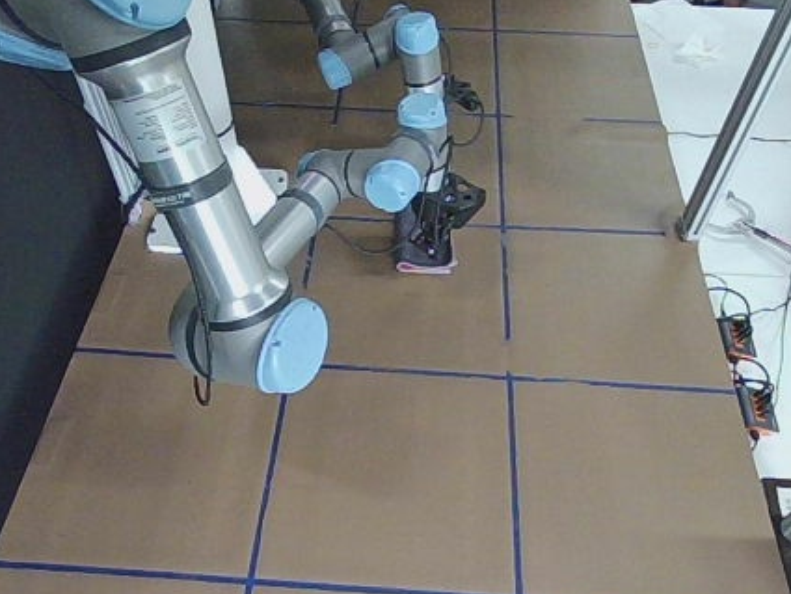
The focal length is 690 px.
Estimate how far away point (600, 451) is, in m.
1.148
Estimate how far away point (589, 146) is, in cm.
162.3
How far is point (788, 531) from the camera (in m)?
1.083
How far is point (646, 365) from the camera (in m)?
1.256
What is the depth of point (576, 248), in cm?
142.5
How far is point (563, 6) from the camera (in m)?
2.003
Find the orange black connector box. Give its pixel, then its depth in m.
(736, 332), 1.377 m
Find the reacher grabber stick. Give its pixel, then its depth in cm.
(747, 224), 159.9 cm
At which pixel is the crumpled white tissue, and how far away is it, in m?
(693, 53), 2.038 m
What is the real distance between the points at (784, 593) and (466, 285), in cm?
74.9
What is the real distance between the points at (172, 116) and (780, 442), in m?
1.183
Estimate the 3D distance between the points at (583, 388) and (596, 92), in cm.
95.0
